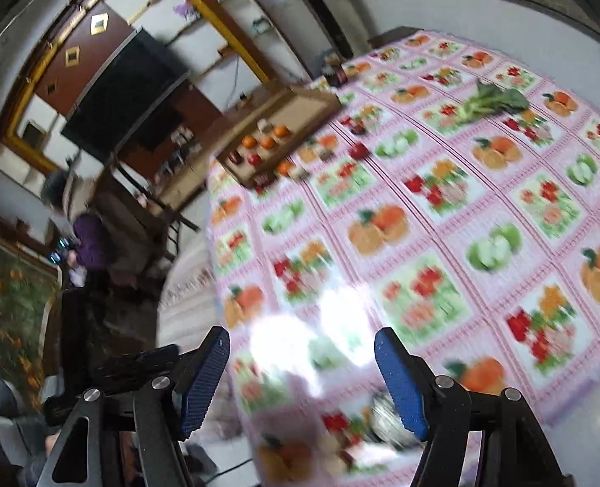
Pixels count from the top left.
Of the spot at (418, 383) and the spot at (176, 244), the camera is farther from the spot at (176, 244).
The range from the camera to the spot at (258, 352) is 13.5 inches.
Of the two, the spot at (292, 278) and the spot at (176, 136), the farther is the spot at (176, 136).
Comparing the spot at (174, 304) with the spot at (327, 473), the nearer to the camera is the spot at (327, 473).
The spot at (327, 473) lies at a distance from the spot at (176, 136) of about 108.2 inches.
